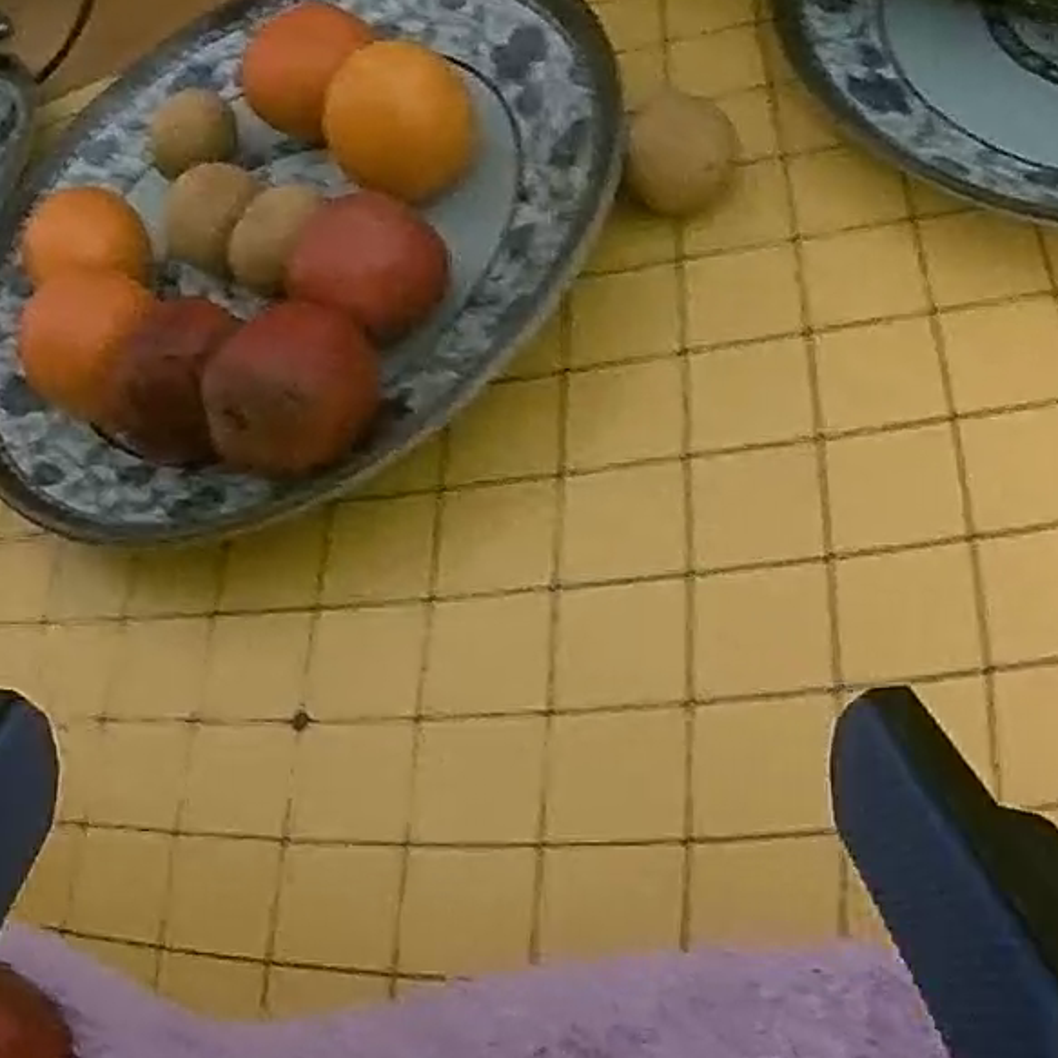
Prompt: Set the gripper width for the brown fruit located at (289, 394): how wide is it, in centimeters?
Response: 3.1 centimeters

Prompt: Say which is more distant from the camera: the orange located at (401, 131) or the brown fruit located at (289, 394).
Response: The orange

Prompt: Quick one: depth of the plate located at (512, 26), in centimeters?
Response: 26.2 centimeters

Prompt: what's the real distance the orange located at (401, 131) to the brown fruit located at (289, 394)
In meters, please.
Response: 0.068 meters

